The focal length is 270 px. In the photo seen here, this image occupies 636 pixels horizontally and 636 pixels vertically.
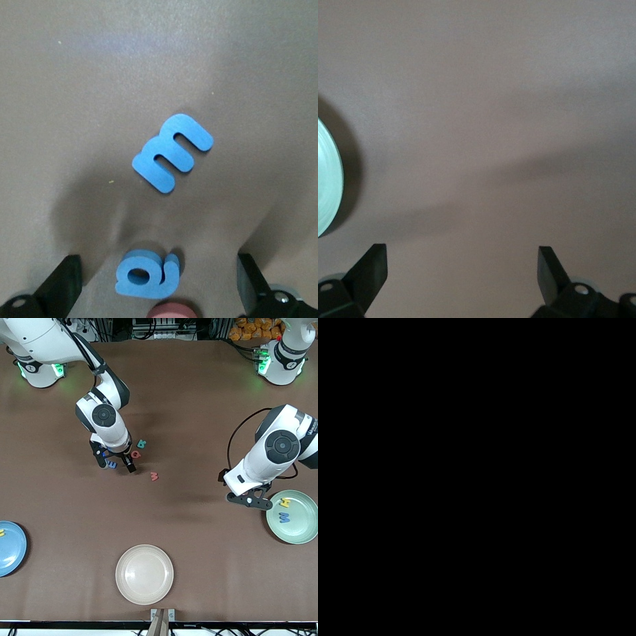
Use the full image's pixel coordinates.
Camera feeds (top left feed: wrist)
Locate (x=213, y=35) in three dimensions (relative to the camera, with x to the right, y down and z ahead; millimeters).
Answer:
(26, -58, 123)

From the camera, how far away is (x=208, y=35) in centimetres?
12.4

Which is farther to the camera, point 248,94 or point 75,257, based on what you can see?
point 75,257

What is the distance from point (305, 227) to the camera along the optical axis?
135mm

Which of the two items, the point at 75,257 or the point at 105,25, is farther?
the point at 75,257

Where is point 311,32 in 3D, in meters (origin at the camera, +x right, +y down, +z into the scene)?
(0.072, -0.060, 0.119)

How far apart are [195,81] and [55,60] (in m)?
0.07

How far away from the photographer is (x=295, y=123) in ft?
0.42

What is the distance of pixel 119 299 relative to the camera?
151 mm

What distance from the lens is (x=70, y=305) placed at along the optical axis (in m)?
0.14

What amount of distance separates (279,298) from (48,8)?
0.16 meters

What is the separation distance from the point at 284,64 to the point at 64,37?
0.348 feet

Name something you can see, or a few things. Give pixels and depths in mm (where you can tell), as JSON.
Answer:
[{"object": "red round letter", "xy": [172, 315]}, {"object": "blue g-shaped letter", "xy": [149, 273], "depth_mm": 146}]

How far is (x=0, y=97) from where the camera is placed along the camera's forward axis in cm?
13.6

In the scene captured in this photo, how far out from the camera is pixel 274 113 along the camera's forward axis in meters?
0.13

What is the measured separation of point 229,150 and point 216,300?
86 mm

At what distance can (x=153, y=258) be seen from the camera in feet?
0.45
